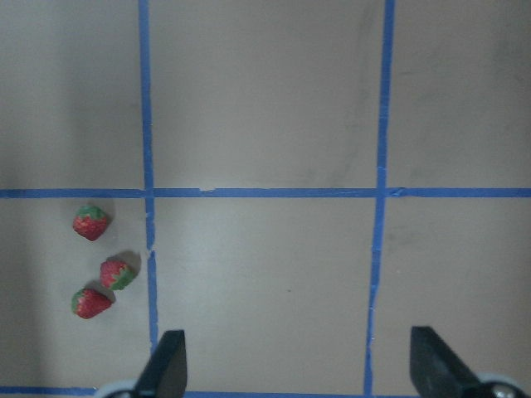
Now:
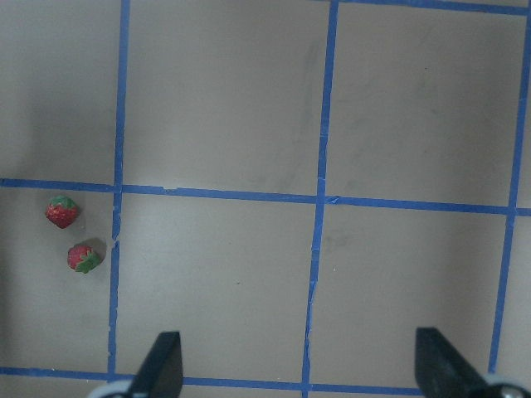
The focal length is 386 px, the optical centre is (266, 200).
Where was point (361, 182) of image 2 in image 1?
[429, 169]
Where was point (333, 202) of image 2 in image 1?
[397, 195]
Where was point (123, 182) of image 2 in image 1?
[154, 186]
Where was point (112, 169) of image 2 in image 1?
[141, 171]
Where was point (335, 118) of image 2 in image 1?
[396, 95]
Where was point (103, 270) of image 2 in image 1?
[139, 283]
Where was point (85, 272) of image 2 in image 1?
[120, 289]
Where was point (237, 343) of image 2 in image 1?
[292, 356]
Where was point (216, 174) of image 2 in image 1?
[259, 170]
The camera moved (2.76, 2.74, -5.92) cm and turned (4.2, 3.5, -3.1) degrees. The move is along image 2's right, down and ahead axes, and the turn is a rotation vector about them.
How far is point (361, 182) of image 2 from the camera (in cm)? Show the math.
Same point in image 1: (429, 169)
Lens distortion: small
Without the rotation = (429, 169) rotated by (-4.2, -3.5, 3.1) degrees = (402, 206)
Parallax in x = 402 - 361 = 41 px
Pixels from centre = 402 - 266 = 136 px
Depth = (focal length · move right - pixels from centre · move ahead) / parallax = (386 · 2.76 - 136 · (-5.92)) / 41 = (1065.36 - (-805.12)) / 41 = 1870.48 / 41 = 45.6 cm
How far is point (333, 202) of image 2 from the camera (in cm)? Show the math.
Same point in image 1: (397, 195)
Lens distortion: small
Without the rotation = (397, 195) rotated by (-4.2, -3.5, 3.1) degrees = (371, 230)
Parallax in x = 371 - 333 = 38 px
Pixels from centre = 371 - 266 = 105 px
Depth = (focal length · move right - pixels from centre · move ahead) / parallax = (386 · 2.76 - 105 · (-5.92)) / 38 = (1065.36 - (-621.6)) / 38 = 1686.96 / 38 = 44.4 cm
